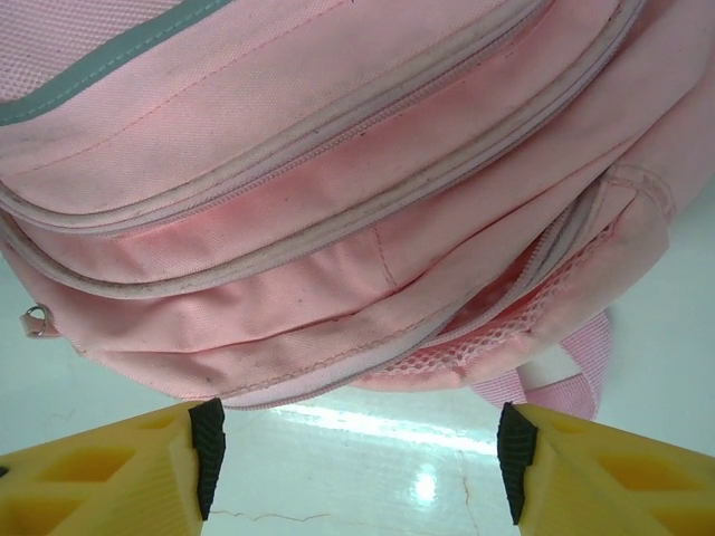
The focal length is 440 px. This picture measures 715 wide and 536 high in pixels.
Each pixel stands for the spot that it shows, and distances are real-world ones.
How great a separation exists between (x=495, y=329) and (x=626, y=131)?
0.248ft

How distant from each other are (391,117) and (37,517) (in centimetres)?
11.9

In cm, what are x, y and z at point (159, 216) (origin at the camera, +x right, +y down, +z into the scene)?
(-6.6, -1.7, 14.6)

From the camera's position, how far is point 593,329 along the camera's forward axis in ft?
0.62

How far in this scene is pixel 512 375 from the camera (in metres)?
0.19

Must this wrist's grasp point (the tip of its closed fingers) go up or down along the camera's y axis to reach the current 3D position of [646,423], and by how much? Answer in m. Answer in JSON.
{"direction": "down", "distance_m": 0.033}

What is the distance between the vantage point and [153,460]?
0.07m

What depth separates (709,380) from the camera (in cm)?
17.7

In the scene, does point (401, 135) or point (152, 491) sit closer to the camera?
point (152, 491)

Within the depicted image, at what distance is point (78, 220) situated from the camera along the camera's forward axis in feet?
0.49

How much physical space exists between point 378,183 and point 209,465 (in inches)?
3.47

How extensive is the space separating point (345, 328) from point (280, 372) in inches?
1.07

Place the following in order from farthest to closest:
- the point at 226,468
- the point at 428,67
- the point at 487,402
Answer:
the point at 226,468 > the point at 487,402 > the point at 428,67

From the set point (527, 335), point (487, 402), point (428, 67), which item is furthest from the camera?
point (487, 402)

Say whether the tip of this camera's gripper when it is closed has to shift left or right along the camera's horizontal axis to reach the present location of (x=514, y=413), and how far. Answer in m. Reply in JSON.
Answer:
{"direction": "right", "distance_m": 0.030}

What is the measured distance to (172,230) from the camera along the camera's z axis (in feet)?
0.49

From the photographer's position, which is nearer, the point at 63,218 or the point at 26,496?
the point at 26,496

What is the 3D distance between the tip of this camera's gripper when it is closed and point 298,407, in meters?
0.15

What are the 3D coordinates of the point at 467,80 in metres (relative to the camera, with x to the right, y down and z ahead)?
(0.033, -0.054, 0.127)

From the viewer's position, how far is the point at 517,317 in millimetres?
153

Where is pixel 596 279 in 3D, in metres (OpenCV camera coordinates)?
(0.079, 0.004, 0.144)

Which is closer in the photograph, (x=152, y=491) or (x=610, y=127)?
(x=152, y=491)

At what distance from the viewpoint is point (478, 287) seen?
0.14 m

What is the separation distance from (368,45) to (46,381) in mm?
314

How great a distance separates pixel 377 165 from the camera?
0.438 ft

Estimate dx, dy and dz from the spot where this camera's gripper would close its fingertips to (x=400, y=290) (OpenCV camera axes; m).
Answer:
(0.013, -0.026, 0.050)

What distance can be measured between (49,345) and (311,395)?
243 millimetres
